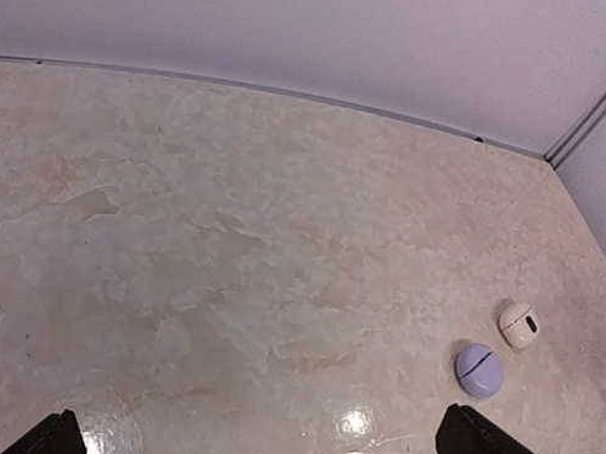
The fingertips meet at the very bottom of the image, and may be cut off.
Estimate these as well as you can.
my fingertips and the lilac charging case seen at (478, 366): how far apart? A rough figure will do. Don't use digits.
thirty-one centimetres

